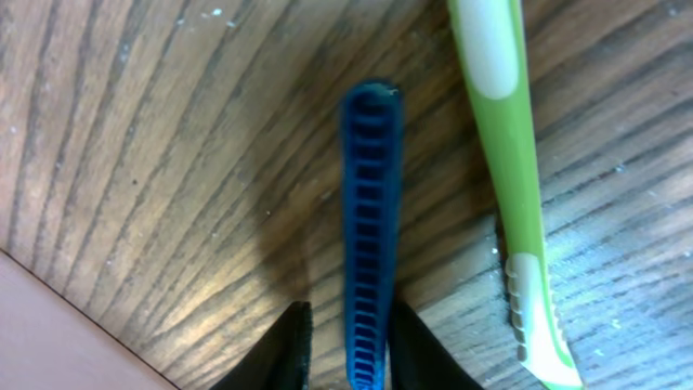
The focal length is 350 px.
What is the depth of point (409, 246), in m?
0.086
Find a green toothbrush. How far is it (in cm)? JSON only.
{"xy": [510, 141], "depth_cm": 6.3}
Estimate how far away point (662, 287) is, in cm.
7.6
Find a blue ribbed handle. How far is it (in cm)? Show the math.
Location: (368, 217)
Endpoints: (343, 235), (397, 235)
Apparent size = 397 − 343 = 54 px
Actual size ≈ 1.2 cm
Depth = focal length × actual size ÷ apparent size = 350 × 1.2 ÷ 54 = 7.8 cm
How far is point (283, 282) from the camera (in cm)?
10.1
